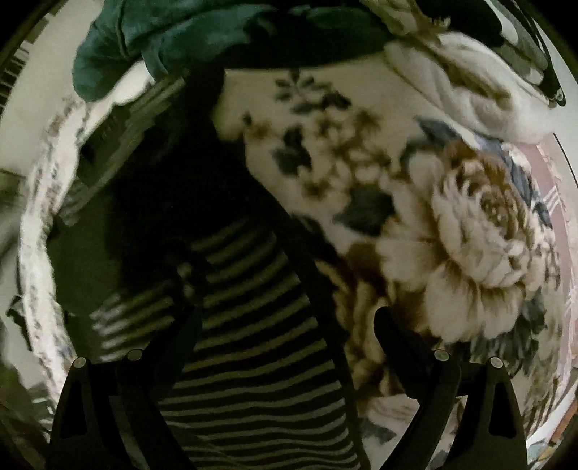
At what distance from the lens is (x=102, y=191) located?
23.7cm

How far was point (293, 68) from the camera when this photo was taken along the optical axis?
0.692 ft

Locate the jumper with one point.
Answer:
[253, 325]

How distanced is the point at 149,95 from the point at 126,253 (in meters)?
0.252

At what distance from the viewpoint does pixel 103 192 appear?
236 mm

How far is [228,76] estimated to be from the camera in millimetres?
228

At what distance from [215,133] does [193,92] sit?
96 mm

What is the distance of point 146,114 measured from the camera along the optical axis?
0.241m

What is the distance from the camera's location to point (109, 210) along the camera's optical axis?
229mm

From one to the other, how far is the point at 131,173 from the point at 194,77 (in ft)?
0.536

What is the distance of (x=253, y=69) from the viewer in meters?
0.223

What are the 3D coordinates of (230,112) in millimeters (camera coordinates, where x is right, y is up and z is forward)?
(-62, 150, 218)

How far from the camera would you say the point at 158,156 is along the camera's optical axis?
223 mm

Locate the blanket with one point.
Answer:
(470, 224)

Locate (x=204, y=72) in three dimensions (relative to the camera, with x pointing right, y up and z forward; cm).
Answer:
(-11.6, 24.9, 23.5)
